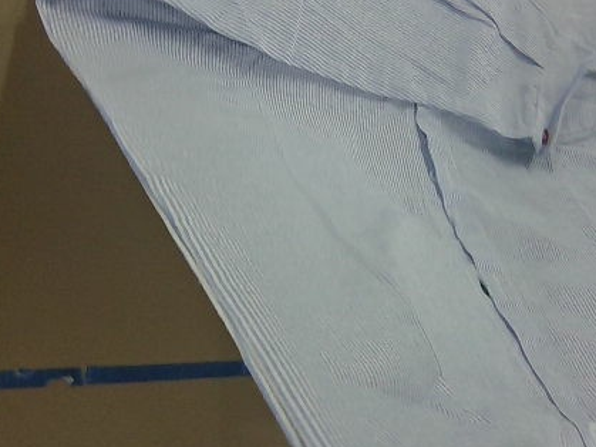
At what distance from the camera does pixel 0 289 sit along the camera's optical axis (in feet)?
1.20

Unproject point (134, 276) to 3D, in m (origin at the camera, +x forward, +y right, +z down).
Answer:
(0.394, -0.097, 0.032)

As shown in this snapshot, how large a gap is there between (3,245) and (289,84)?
18.4 centimetres

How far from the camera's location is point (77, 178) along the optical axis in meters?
0.38

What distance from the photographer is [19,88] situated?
0.37 m

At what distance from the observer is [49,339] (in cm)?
37.4

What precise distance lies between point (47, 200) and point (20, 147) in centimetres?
3.3

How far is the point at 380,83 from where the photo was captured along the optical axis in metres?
0.42

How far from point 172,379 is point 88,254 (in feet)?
0.30

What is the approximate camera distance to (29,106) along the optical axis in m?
0.37

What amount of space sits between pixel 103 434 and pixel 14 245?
0.390ft

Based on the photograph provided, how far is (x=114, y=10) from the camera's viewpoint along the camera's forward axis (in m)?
0.36

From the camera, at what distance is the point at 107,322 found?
388 mm

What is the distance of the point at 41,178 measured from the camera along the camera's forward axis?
376 mm

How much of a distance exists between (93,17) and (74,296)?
0.16 meters

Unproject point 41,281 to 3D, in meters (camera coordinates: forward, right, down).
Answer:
(0.374, -0.143, 0.032)

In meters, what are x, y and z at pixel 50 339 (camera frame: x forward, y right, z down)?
(0.374, -0.138, 0.065)
